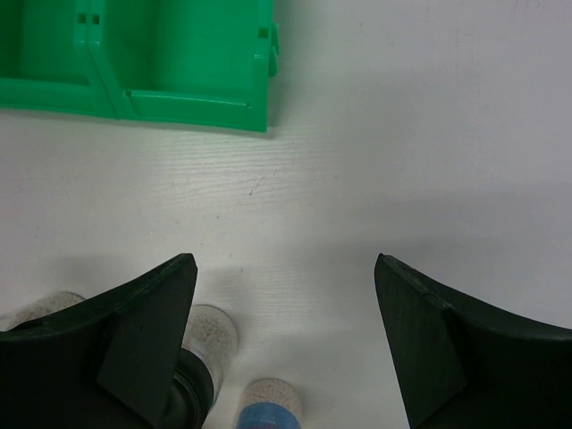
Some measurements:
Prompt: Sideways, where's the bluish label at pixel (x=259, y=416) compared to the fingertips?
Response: From here, 17 millimetres left.

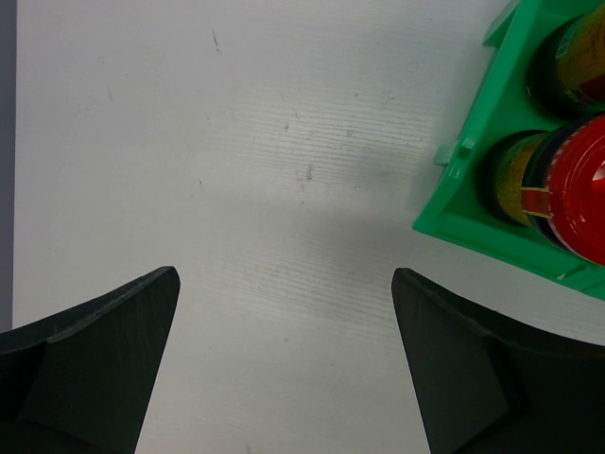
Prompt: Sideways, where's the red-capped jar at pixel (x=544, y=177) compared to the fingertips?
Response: From here, 109 millimetres right.

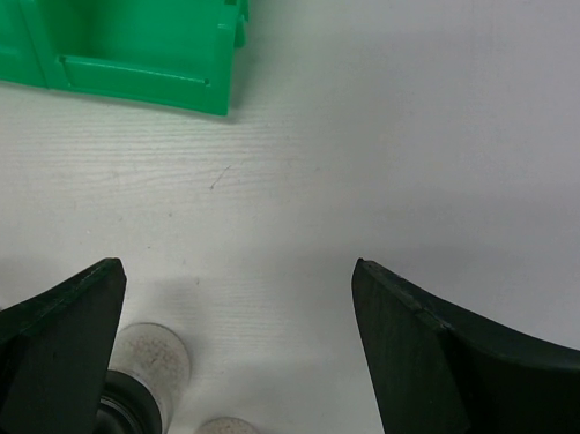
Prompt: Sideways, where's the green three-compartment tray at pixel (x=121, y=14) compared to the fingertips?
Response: From here, 82 millimetres left.

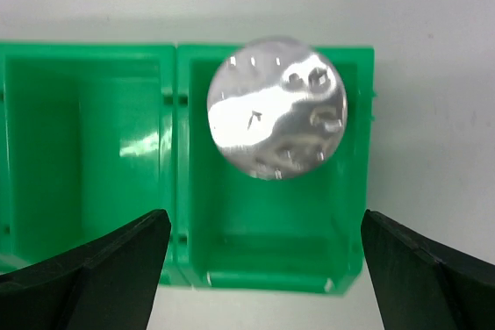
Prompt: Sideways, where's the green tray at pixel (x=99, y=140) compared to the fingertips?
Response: From here, 142 millimetres left.

